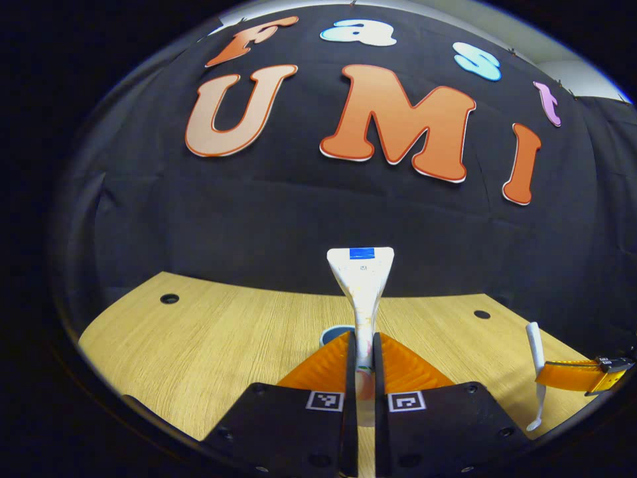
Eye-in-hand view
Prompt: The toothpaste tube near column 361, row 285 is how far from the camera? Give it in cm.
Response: The depth is 14.3 centimetres.

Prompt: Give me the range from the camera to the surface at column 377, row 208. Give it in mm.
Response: I'd estimate 507 millimetres.

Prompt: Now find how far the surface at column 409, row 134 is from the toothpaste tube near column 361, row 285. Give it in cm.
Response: About 48.4 centimetres, straight-line.

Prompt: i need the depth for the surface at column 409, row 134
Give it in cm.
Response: About 43.6 centimetres from the camera.

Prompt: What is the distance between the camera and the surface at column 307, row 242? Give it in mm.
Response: Approximately 540 millimetres.

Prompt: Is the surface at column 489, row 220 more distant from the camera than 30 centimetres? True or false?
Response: True

